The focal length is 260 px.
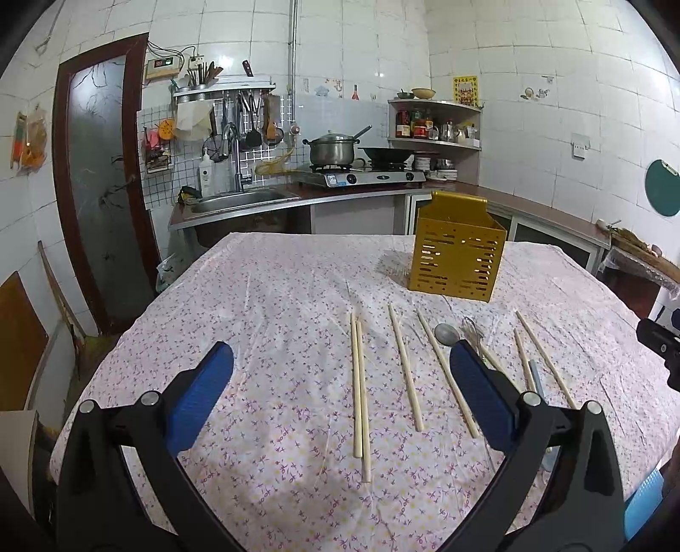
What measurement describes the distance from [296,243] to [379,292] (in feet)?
0.916

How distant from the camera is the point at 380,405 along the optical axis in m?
0.240

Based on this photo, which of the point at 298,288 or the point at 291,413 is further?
the point at 298,288

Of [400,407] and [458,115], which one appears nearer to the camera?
[400,407]

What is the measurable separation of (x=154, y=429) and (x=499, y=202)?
1574 mm

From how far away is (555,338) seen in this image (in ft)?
0.996

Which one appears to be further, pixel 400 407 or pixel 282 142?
pixel 282 142

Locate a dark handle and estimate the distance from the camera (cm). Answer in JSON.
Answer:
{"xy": [446, 334], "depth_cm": 32.9}

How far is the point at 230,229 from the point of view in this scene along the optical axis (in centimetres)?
105.0

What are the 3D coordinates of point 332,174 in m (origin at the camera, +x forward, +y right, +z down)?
(1.214, -0.032, -0.467)

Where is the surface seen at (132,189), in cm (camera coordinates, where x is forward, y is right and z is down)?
(109.9, -118.4, -46.6)

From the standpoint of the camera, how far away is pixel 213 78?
1.045m

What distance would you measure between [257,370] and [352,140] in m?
1.280

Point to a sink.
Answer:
(242, 200)

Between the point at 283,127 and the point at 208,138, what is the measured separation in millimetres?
465

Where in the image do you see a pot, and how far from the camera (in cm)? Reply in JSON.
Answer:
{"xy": [332, 149], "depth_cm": 126.8}

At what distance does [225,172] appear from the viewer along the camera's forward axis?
4.417 feet

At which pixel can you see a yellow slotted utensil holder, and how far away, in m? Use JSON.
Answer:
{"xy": [458, 259], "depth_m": 0.399}

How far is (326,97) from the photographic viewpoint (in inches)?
58.59

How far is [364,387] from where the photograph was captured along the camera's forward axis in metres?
0.262

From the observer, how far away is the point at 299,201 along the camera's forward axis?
1.086m
